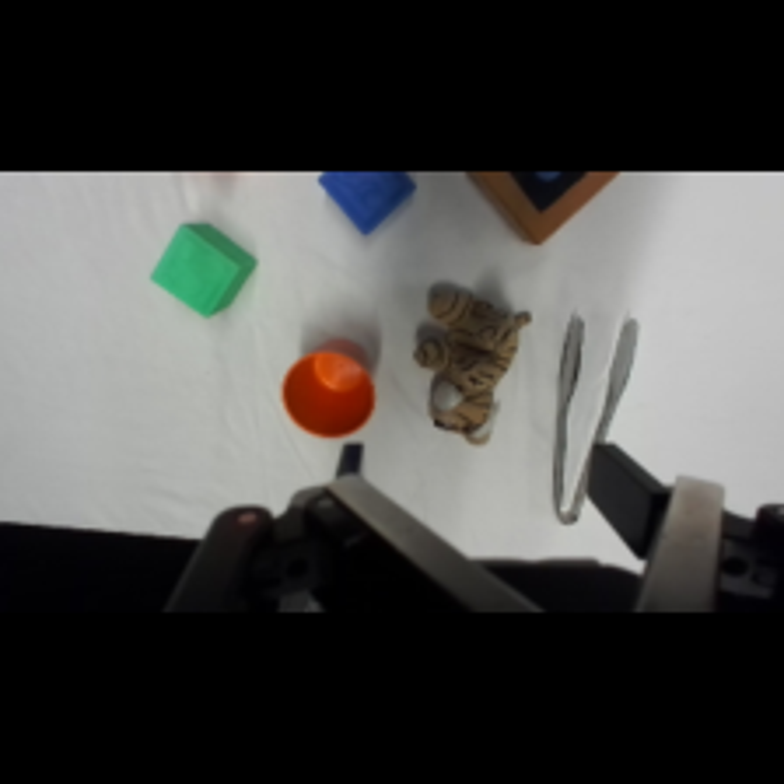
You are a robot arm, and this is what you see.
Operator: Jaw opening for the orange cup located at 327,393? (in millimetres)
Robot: Maybe 89 millimetres.
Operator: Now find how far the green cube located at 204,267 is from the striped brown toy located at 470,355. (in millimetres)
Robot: Around 243 millimetres.
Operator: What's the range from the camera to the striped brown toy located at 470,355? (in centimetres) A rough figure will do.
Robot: Its depth is about 39 centimetres.
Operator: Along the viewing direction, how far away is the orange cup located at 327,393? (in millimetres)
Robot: Around 437 millimetres.
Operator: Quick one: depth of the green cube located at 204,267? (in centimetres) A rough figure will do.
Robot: I'd say 36 centimetres.
